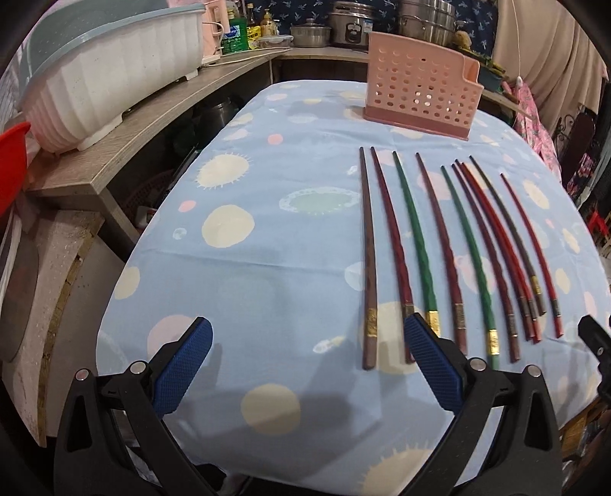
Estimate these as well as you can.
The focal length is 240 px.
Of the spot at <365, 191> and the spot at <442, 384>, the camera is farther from the spot at <365, 191>.
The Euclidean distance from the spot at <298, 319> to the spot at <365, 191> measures 5.3 inches.
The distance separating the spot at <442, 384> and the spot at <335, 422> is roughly 2.9 inches.
